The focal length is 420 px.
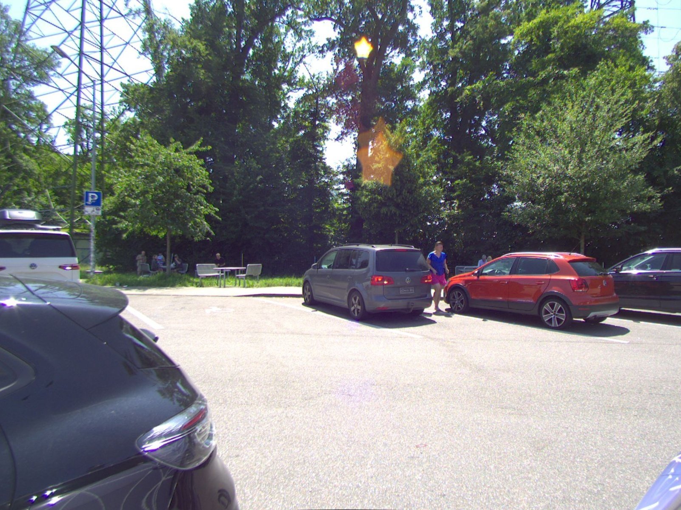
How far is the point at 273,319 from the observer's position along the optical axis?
886 centimetres

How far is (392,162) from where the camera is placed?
18693 mm

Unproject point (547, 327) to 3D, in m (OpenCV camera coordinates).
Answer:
(4.08, 1.37, 8.24)

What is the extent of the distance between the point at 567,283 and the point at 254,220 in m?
21.3

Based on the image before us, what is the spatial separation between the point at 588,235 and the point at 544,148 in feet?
22.4

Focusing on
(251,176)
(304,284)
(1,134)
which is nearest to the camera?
(304,284)

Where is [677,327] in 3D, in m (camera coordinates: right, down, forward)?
(6.58, 1.37, 8.13)

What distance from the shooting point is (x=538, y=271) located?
872 centimetres

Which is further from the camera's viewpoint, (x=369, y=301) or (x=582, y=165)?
(x=582, y=165)

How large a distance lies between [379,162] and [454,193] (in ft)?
41.0

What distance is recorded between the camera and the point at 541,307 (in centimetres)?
853

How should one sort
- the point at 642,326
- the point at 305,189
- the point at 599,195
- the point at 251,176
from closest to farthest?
the point at 642,326 → the point at 599,195 → the point at 251,176 → the point at 305,189

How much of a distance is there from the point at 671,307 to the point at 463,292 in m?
4.35

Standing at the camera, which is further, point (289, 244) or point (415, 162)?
point (289, 244)

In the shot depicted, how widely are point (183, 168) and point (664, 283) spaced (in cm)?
1788

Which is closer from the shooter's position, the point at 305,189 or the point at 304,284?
the point at 304,284

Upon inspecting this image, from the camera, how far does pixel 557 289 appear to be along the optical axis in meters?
8.16

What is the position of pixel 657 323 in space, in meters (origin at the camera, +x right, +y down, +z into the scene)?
(6.62, 1.38, 8.71)

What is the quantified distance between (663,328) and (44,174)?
64522 millimetres

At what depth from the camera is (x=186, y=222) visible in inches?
721

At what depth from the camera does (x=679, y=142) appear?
20830 mm

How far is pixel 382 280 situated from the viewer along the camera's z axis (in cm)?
880

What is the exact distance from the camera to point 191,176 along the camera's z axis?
1952 cm
